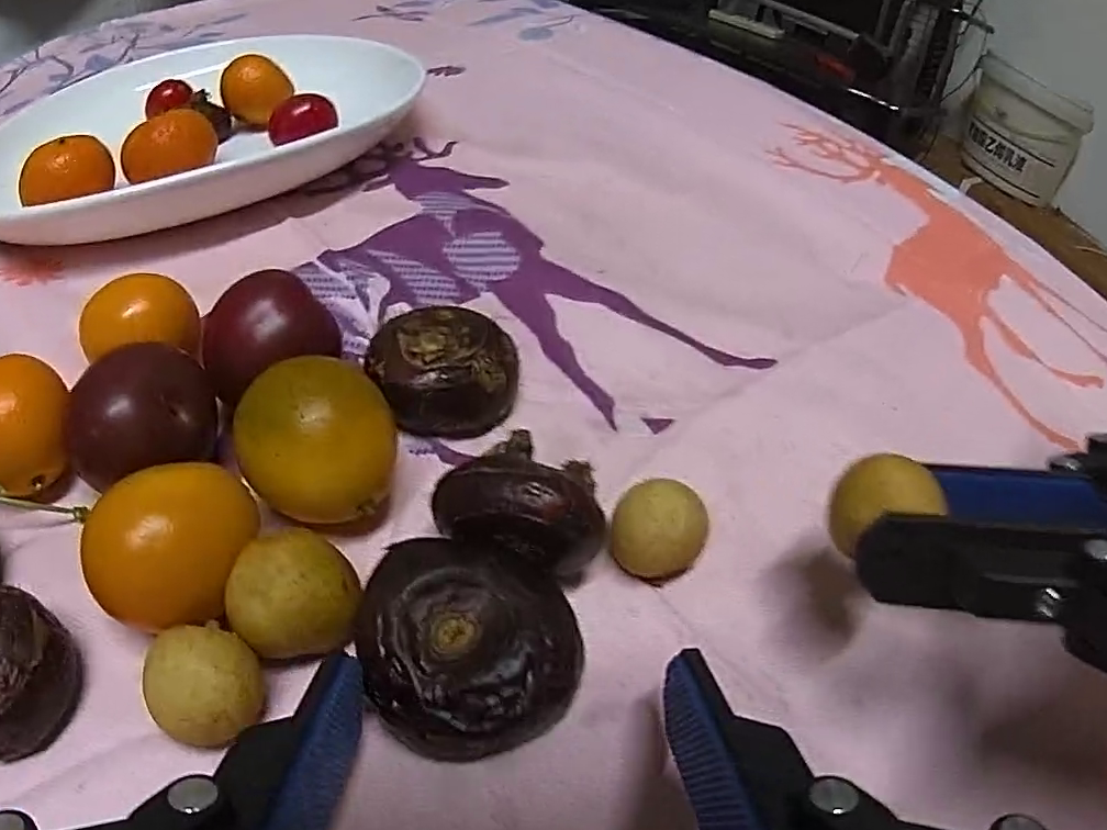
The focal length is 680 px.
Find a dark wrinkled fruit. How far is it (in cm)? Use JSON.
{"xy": [467, 646], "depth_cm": 12.2}
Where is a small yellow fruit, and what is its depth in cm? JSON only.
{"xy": [662, 516], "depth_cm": 14.7}
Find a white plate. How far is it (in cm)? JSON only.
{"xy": [369, 80], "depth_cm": 32.1}
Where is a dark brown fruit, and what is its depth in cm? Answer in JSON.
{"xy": [443, 368], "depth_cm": 17.0}
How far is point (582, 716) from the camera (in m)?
0.134
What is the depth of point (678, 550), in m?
0.148
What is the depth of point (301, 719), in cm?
9.5
